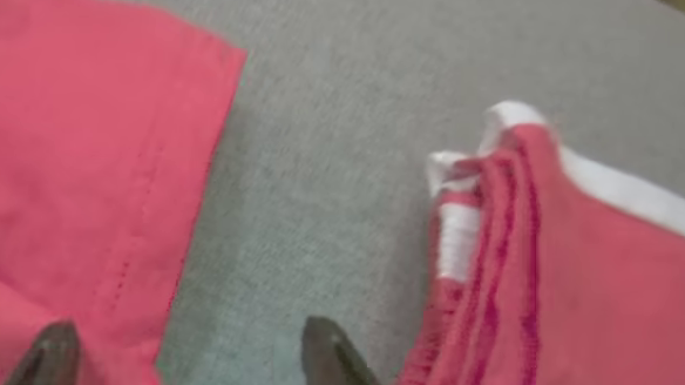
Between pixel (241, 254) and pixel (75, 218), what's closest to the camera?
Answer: pixel (75, 218)
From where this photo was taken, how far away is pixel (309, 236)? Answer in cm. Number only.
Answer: 16.6
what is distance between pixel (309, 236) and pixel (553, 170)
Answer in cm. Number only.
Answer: 6.0
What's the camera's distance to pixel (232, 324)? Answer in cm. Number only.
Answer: 14.5
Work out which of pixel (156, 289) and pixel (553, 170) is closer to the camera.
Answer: pixel (156, 289)
